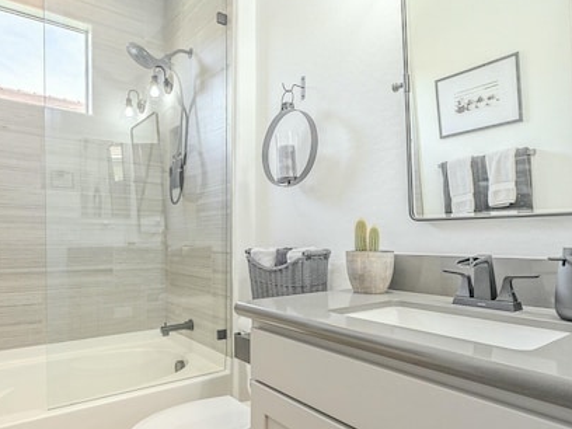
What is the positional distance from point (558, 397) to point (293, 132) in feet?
4.96

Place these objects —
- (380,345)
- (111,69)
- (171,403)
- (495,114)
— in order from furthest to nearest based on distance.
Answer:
(111,69) > (171,403) > (495,114) > (380,345)

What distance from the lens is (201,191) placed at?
91.4 inches

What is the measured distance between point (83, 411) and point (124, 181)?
1.19 meters

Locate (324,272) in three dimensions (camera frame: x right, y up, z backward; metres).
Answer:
(0.15, -0.23, -1.53)

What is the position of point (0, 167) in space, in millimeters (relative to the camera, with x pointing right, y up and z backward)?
(-1612, 260, -2245)

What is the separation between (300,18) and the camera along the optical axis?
74.4 inches

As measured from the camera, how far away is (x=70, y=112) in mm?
2082

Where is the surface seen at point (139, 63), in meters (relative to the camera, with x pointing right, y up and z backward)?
(-0.84, 0.86, -2.32)

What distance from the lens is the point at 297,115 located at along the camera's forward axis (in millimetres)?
1844

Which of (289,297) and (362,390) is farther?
(289,297)

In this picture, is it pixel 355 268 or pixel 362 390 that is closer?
pixel 362 390

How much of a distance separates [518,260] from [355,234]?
0.52m

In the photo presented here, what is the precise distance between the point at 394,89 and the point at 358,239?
0.55 metres

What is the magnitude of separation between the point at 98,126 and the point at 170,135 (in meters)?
0.39

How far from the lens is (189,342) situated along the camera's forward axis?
2221mm

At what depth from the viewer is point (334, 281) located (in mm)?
1610

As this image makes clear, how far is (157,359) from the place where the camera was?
6.88 feet

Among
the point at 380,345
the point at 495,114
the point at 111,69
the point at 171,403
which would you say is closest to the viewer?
the point at 380,345

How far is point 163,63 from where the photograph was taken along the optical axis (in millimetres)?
2403

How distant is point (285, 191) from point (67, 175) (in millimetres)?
1118

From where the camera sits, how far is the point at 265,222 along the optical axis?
6.76 ft

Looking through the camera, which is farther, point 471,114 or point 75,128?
point 75,128
